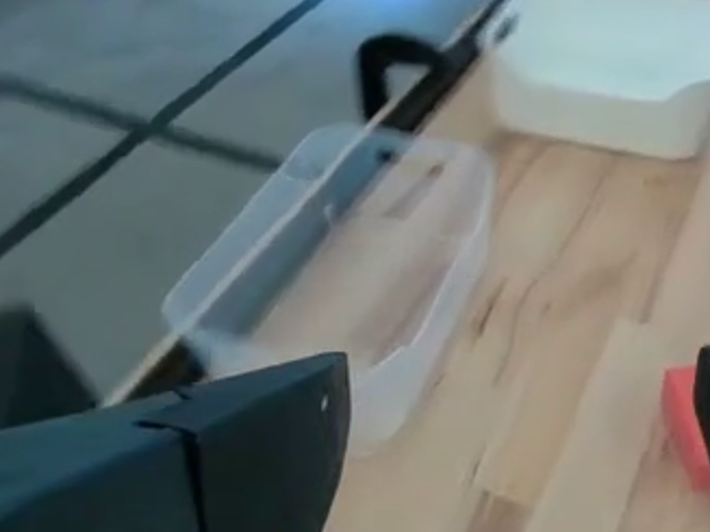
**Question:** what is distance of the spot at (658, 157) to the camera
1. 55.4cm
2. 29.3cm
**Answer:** 1

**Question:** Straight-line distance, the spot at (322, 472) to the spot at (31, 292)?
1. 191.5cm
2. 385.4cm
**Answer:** 1

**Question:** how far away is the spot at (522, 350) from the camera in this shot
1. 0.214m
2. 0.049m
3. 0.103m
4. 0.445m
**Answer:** 4

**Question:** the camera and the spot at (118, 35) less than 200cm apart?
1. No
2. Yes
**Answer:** 1

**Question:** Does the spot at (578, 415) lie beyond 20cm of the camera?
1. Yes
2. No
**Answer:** 1

